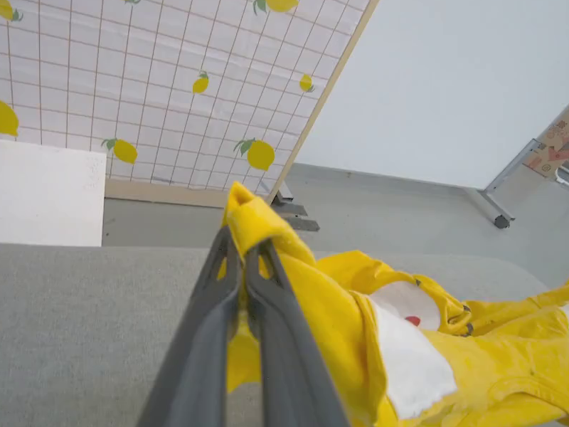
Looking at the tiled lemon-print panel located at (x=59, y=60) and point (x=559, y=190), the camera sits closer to the tiled lemon-print panel located at (x=59, y=60).
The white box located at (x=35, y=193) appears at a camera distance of 59.8 cm.
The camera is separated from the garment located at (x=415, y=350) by 17.1 cm.
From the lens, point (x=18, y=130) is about 64.4 cm away.
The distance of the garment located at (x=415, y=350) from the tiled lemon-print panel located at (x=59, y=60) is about 72.0 cm.
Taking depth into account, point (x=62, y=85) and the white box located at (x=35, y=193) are 22.1 cm apart.
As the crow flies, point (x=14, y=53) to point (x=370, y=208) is 119.6 cm.
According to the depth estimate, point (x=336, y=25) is 73.9 cm from the camera.
